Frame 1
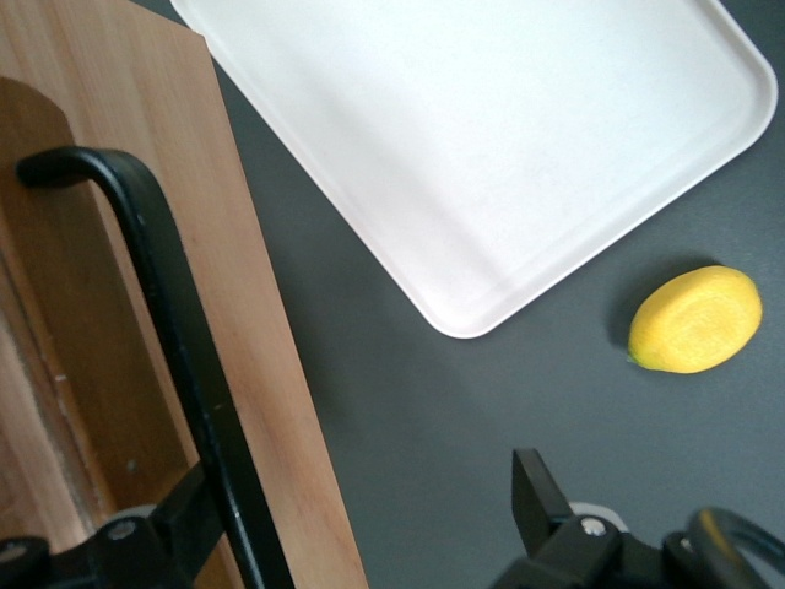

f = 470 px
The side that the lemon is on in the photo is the right.
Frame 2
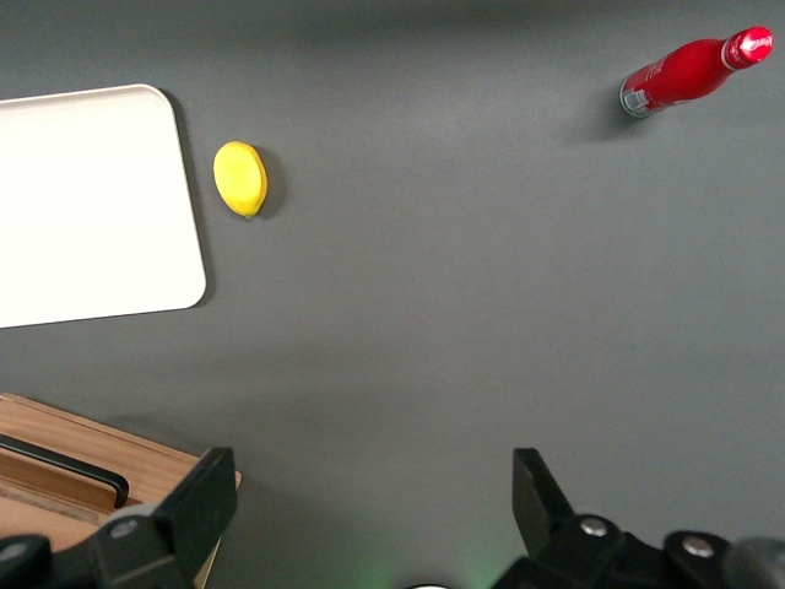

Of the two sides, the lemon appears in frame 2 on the left.
